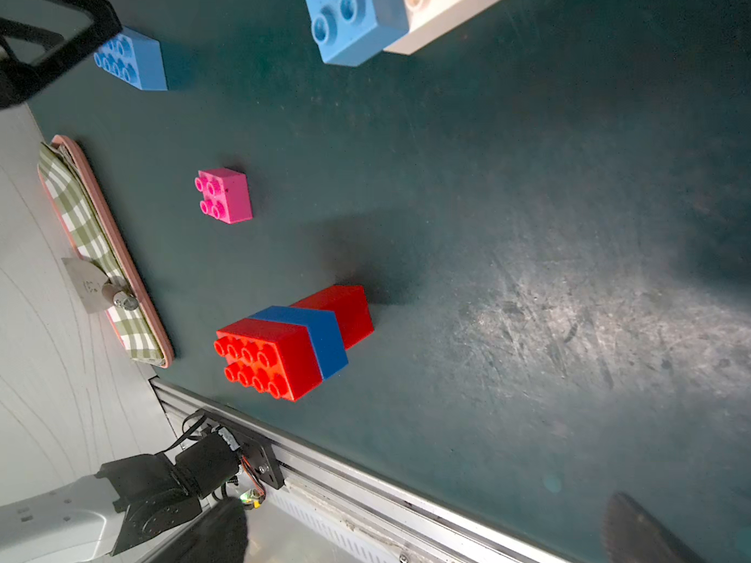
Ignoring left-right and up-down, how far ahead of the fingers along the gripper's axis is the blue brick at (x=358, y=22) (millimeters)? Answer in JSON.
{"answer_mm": 98}
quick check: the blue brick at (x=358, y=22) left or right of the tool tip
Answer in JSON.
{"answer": "left"}
